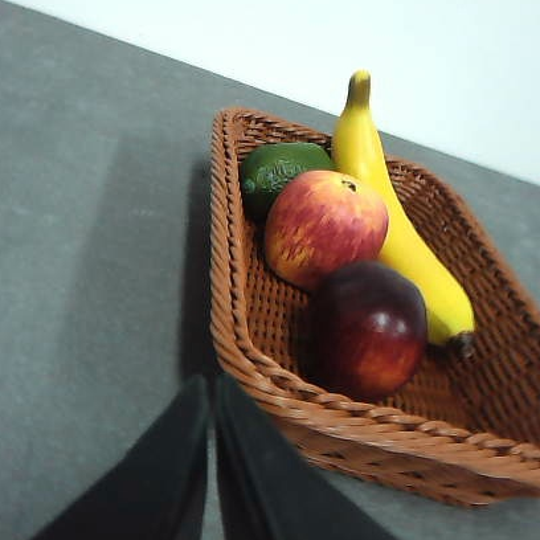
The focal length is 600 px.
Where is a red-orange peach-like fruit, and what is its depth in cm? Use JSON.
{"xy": [322, 228], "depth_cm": 33.5}
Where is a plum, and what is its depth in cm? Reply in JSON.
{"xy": [371, 328], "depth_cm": 27.2}
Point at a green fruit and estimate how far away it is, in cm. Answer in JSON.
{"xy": [278, 174], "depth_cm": 39.0}
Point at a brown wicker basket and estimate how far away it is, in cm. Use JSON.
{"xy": [242, 328], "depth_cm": 23.5}
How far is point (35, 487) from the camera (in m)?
0.220
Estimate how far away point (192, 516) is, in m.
0.099
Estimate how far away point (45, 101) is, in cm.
48.3
